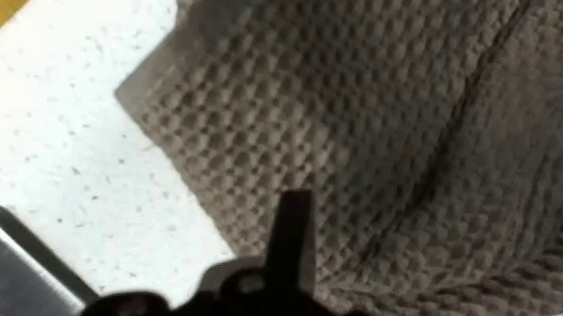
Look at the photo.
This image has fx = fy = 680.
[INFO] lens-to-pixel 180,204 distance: 263 mm
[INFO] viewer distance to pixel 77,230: 278 mm
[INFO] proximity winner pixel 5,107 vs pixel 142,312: pixel 142,312
